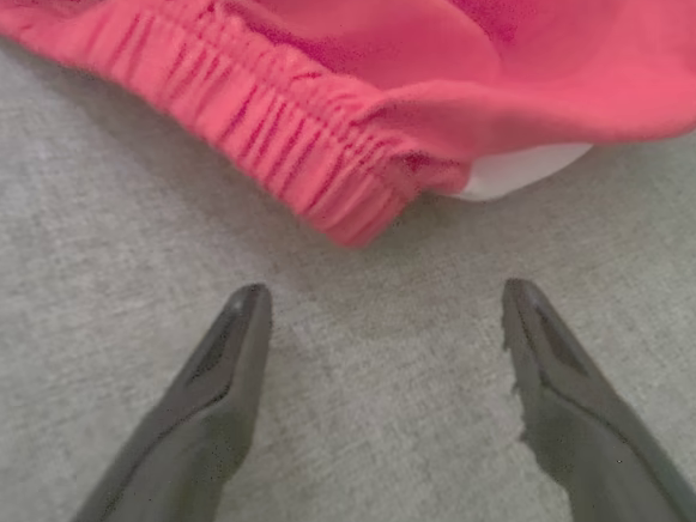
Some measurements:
<question>Along the optical axis, what's the offset from the surface at (32, 331) to the surface at (488, 422)?</question>
<answer>About 2.4 centimeters.</answer>
<question>From the camera, how far is the surface at (47, 145)?</question>
<answer>About 11.7 centimeters.</answer>
<question>Let me check the distance from the surface at (32, 331) to the surface at (82, 220).</question>
<answer>About 2.3 centimeters.</answer>
<question>How far does the surface at (177, 62) sit from the surface at (454, 400)?</question>
<answer>About 8.6 centimeters.</answer>
<question>Can you tell how far the surface at (82, 220) is from the camera?</question>
<answer>About 11.3 centimeters.</answer>
<question>the depth at the surface at (454, 400)?</question>
<answer>About 12.4 centimeters.</answer>
<question>How far is the surface at (256, 84) from me, looking through this camera?</question>
<answer>About 10.6 centimeters.</answer>
<question>How distant is the surface at (47, 145) from the surface at (488, 422)?</question>
<answer>About 10.6 centimeters.</answer>
